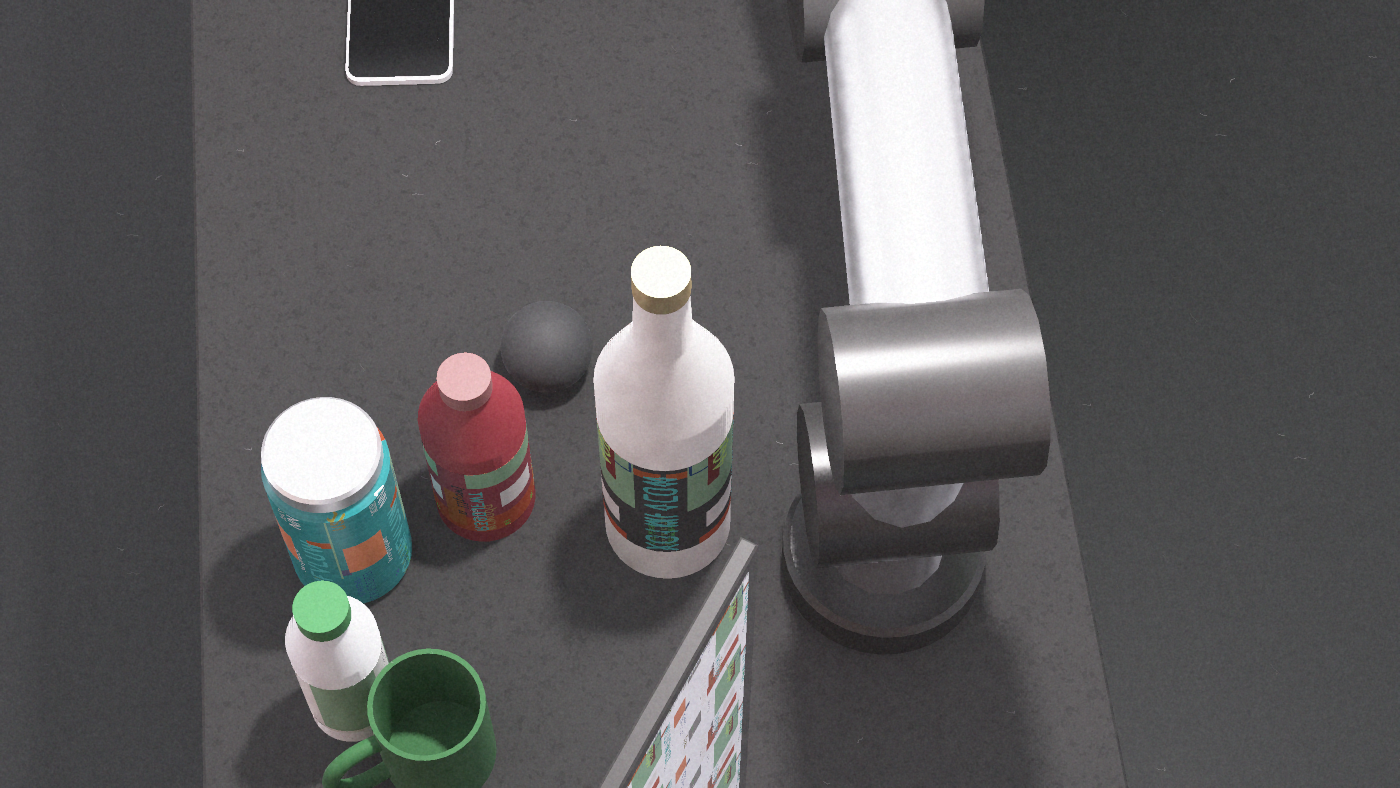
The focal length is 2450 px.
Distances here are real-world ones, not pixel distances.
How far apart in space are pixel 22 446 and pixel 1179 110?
1.150 m

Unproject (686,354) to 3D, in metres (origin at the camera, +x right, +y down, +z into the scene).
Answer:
(-0.007, -0.021, 1.271)

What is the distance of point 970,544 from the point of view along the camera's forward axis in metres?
1.345

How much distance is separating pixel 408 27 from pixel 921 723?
1.924 ft

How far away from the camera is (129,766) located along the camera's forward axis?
2096mm

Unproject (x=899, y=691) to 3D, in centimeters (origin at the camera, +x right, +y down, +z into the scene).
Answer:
(11.7, 17.4, 143.5)

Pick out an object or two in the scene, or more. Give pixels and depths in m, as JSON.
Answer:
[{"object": "jar", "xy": [336, 497], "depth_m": 1.333}, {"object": "mug", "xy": [423, 722], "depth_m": 1.422}]

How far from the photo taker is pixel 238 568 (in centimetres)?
147.1

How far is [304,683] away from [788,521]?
30.0 cm

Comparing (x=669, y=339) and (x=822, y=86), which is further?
(x=822, y=86)

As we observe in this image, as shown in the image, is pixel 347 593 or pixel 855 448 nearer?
pixel 855 448

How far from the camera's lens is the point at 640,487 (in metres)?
1.359

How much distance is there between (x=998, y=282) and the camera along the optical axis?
5.123 ft

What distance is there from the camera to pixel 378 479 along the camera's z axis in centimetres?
135.6

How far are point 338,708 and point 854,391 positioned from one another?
394 millimetres

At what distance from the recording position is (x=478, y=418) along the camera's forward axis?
1366 mm

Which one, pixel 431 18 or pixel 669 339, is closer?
pixel 669 339

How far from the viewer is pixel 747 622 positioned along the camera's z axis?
1029mm
